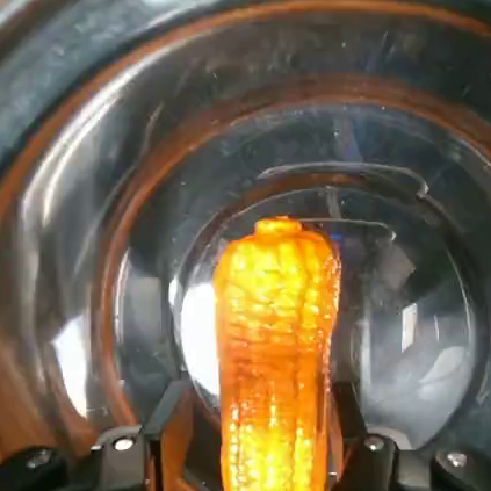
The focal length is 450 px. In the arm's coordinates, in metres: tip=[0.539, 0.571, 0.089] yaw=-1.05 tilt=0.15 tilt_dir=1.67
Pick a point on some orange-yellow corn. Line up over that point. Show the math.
Orange-yellow corn: at (274, 355)
Going straight down, the gripper lands at: (262, 399)
Offset right in the image ≈ 0.005 m
Offset up in the image ≈ 0.018 m
Image right, in the arm's axes = (cos(yaw), sin(yaw)) = (cos(-1.05), sin(-1.05)) = (0.498, -0.867)
Image up, in the arm's axes = (-sin(yaw), cos(yaw)) = (0.867, 0.498)
Move = offset right × image right + offset up × image up = 0.005 × (0.498, -0.867) + 0.018 × (0.867, 0.498) = (0.018, 0.005) m
Target = tip + move = (0.539, 0.571) + (0.018, 0.005) = (0.557, 0.576) m
Distance to move = √(0.018² + 0.005²) = 0.019 m
Lined up to begin with (within 0.02 m)? 0.019 < 0.02, so yes
